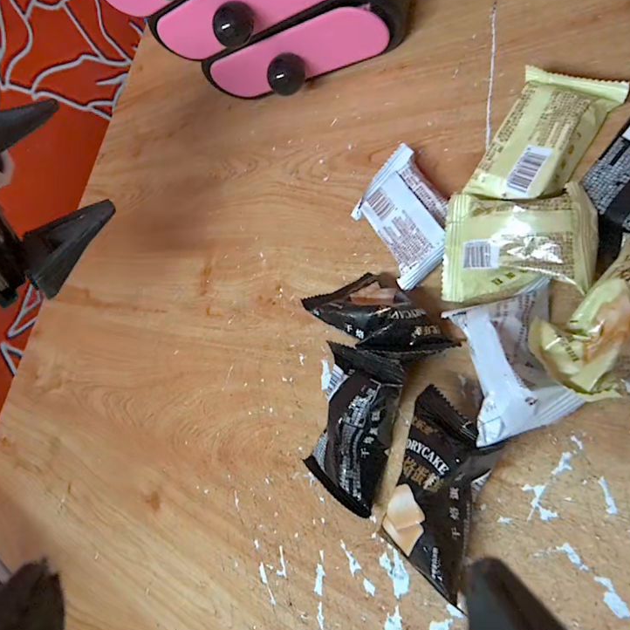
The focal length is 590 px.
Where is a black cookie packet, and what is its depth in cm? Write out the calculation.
Location: (448, 467)
Opposite edges: (399, 482), (474, 504)
Size in the image = √((474 - 399)² + (504 - 482)²) = 78 px
Physical size ≈ 3.7 cm
Distance from the camera = focal length · physical size / size in the image = 590 · 3.7 / 78 = 28.0 cm
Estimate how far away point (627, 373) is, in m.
0.24
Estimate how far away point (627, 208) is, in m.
0.27
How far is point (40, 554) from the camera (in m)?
0.53
